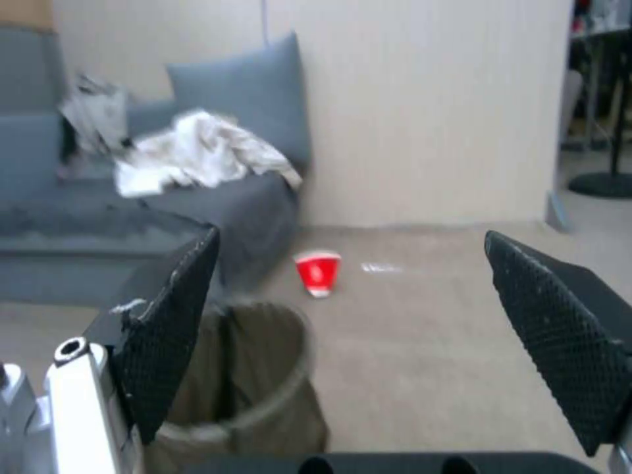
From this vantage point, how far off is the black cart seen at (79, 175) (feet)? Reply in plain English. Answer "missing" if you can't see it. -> missing
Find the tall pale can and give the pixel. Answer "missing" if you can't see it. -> missing
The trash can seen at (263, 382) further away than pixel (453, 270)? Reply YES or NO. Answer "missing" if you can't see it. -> NO
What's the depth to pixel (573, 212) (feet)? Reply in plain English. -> The range from the camera to pixel (573, 212) is 5.0 ft.
